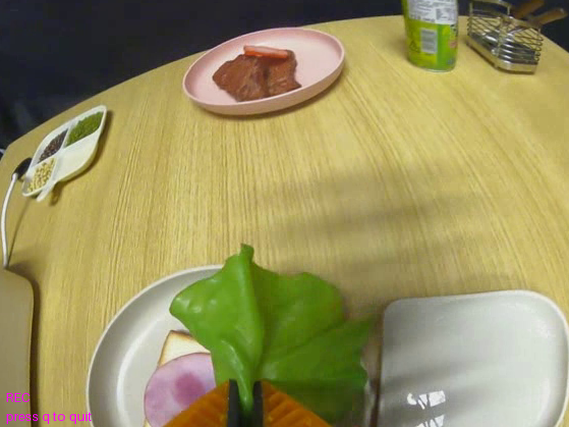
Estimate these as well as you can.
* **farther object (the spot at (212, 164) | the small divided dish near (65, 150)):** The small divided dish near (65, 150).
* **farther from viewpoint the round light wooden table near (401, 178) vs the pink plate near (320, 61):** The pink plate.
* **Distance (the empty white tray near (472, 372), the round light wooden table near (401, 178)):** 18 centimetres.
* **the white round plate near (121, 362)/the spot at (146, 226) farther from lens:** The spot at (146, 226).
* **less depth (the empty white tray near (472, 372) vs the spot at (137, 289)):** The empty white tray near (472, 372).
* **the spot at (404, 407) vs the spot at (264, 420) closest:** The spot at (264, 420).
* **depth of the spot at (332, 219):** 26 centimetres.
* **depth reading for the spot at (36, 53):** 52 centimetres.
